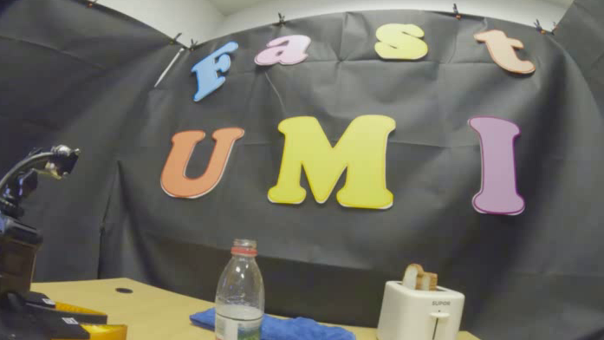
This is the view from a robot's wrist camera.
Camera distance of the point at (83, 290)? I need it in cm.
56.0 cm from the camera.
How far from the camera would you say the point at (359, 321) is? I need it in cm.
That's 63.4 cm.
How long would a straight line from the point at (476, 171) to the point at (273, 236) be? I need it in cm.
It's about 58.8 cm.
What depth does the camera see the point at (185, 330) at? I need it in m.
About 0.461 m.
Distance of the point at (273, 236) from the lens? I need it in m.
Close to 0.773 m.
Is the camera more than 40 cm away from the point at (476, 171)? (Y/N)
Y
